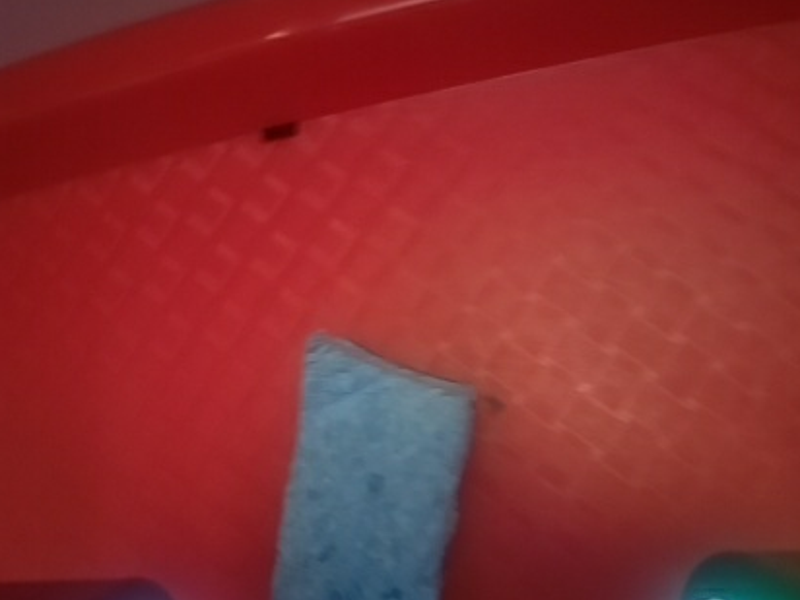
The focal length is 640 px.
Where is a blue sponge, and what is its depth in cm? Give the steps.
Pixel: (364, 589)
Endpoints: (277, 565), (439, 588)
Size in pixels = √((439 - 277)² + (588 - 565)²) = 164 px
Actual size ≈ 2.8 cm
Depth = focal length × actual size / size in pixels = 640 × 2.8 / 164 = 10.9 cm
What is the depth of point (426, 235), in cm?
11.8
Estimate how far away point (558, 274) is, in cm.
11.5
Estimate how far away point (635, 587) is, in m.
0.112
